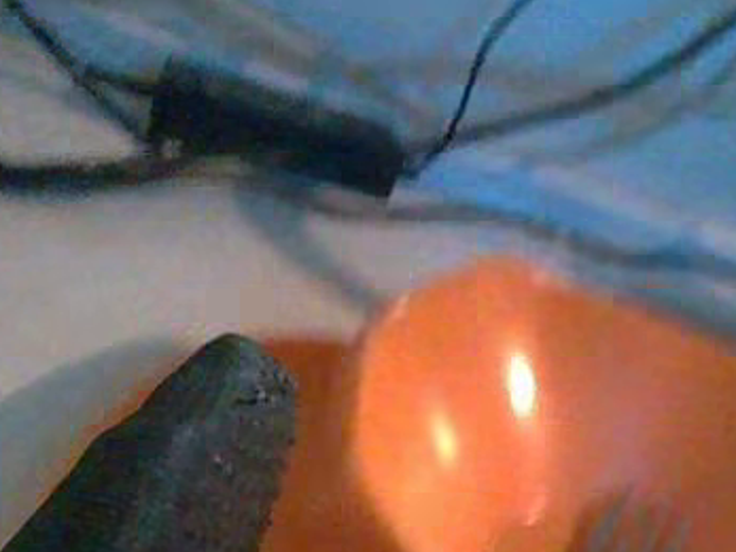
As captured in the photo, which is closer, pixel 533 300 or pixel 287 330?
pixel 533 300

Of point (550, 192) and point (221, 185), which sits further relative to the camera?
point (550, 192)

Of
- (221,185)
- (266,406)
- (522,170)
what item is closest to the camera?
(266,406)

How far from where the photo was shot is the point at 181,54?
0.512 m

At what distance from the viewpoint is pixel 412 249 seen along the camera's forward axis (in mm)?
449

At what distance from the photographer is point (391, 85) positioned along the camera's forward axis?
0.511 metres

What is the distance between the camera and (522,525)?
249 millimetres

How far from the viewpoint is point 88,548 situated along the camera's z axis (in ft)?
0.211

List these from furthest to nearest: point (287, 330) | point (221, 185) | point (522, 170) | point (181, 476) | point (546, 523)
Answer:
point (522, 170) > point (221, 185) > point (287, 330) > point (546, 523) > point (181, 476)

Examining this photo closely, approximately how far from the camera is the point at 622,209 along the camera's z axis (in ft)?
1.759

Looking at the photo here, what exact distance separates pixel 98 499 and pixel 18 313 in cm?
24.6

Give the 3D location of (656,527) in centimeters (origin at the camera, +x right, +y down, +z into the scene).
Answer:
(9.1, 8.0, 25.8)

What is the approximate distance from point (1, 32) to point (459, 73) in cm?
24.9

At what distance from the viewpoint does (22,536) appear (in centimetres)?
7.0

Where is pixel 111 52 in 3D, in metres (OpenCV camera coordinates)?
(-0.140, -0.123, 0.504)

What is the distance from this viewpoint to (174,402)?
86 millimetres

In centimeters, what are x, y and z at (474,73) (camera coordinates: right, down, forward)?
(6.2, -11.6, 50.0)

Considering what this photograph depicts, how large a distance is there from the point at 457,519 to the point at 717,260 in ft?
1.255

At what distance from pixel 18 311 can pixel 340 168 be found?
0.725ft

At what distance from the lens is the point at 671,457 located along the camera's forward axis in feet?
0.884

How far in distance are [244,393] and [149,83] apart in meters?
0.421

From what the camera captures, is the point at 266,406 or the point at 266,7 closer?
the point at 266,406
